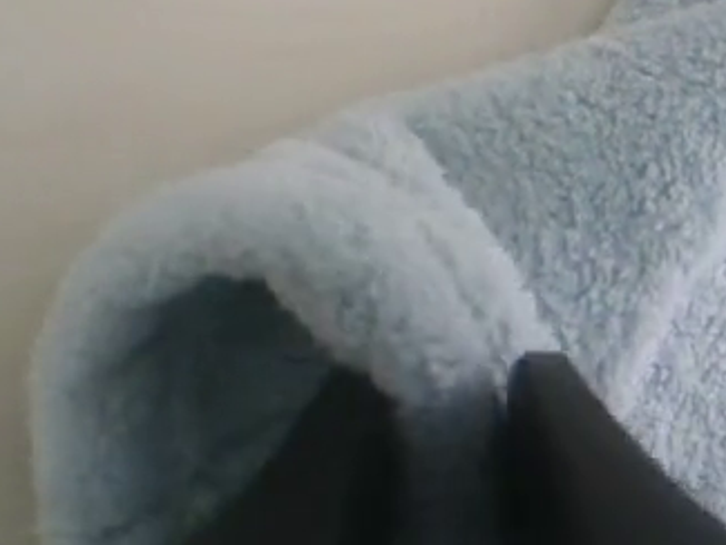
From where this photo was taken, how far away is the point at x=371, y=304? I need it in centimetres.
Depth: 10.9 centimetres.
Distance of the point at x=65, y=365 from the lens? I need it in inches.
4.8 inches from the camera.
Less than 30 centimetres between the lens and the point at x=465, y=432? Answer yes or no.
Yes.
